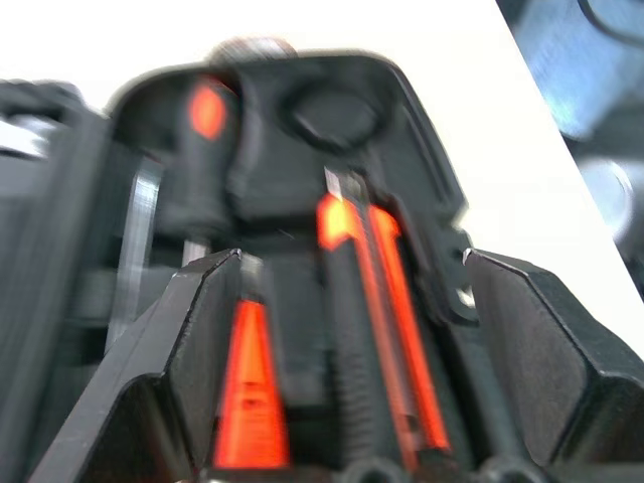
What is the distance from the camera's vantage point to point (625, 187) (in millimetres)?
321

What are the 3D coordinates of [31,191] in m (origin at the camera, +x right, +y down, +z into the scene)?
(-0.115, -0.021, 0.158)

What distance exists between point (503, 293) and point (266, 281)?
78 millimetres

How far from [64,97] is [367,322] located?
0.18m

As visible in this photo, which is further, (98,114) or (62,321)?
(98,114)

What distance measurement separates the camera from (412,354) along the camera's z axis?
0.11 m

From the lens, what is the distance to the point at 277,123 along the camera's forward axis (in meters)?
0.18

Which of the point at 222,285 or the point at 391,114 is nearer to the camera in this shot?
the point at 222,285

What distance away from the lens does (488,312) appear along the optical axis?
0.303 feet

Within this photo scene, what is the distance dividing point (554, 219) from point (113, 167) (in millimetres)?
191

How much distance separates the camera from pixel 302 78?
0.19m

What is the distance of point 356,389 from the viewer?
10.5 centimetres

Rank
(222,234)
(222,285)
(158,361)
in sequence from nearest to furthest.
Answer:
(158,361) → (222,285) → (222,234)

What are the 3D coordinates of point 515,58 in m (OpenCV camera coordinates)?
(0.112, -0.106, 0.225)

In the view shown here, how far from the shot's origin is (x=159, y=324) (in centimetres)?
6.7

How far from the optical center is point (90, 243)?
149 millimetres

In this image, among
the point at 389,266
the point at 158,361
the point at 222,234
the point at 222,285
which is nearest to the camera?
the point at 158,361

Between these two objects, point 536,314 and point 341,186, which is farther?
point 341,186

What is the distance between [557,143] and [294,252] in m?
0.14

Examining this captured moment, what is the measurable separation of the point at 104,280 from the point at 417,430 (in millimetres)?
114

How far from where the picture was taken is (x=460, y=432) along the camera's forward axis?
111 mm

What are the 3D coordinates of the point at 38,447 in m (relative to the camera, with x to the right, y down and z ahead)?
(-0.081, 0.059, 0.115)

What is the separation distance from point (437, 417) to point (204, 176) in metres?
0.12
